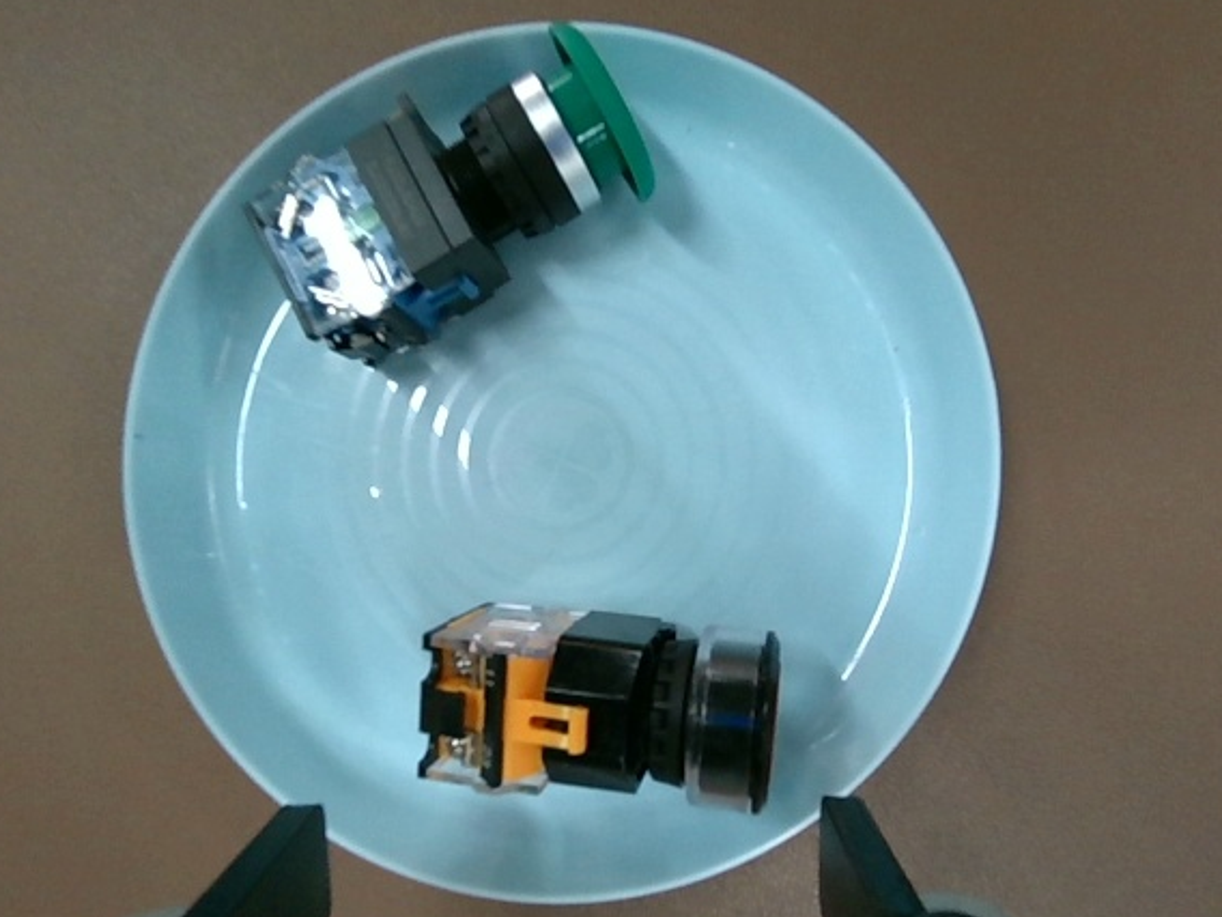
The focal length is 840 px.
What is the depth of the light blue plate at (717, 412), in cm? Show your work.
Real size: about 18.1 cm
Opposite edges: (125, 463), (997, 463)
Apparent size = 997 - 125 = 872 px
Depth = focal length * real size / apparent size = 840 * 18.1 / 872 = 17.4 cm
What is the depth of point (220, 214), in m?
0.174
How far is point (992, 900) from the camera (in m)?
0.177
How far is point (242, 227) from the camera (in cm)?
17.7
